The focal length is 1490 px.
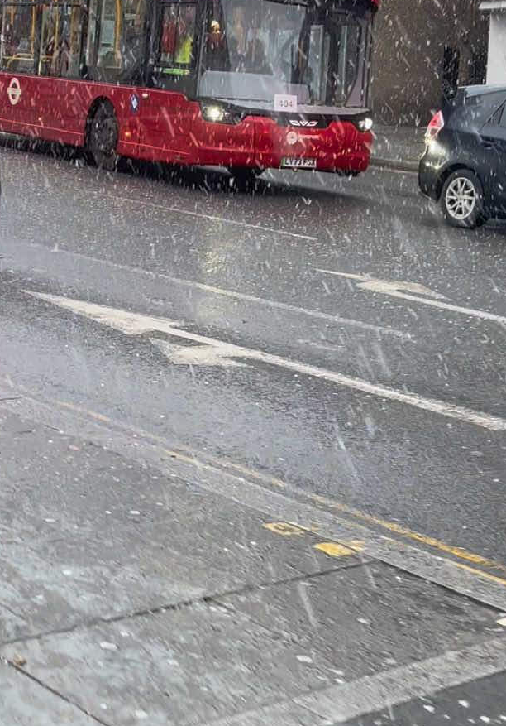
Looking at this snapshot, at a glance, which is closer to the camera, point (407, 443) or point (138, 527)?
point (138, 527)

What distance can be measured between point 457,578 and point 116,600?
112 cm

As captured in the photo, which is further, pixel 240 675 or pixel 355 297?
pixel 355 297

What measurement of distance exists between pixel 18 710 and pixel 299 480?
100 inches

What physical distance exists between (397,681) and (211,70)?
14.2 meters

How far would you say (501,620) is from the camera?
4.44m

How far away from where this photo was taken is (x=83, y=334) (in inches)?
341

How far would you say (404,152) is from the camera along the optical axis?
87.1 ft

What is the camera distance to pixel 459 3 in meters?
38.2

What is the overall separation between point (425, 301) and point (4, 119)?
13.0 m

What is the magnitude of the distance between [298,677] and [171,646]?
0.36 m

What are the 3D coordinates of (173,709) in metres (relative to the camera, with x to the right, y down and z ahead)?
(-0.19, 0.83, 3.65)

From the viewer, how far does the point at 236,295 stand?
34.0ft

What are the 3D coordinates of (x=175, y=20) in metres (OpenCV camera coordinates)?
(-0.93, -4.13, 17.80)

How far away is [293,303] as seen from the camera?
1015 cm

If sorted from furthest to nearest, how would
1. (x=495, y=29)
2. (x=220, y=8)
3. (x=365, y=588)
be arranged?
1. (x=495, y=29)
2. (x=220, y=8)
3. (x=365, y=588)

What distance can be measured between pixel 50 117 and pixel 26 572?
16884mm

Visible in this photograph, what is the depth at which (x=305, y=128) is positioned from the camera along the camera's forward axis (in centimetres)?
1748

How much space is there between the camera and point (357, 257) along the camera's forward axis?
12651 mm

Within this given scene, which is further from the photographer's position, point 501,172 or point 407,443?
point 501,172

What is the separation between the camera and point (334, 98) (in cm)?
1780

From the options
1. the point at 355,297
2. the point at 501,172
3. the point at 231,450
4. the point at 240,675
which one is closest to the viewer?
the point at 240,675

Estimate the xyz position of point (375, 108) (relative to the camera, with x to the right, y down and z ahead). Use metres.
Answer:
(3.35, -6.94, 40.55)
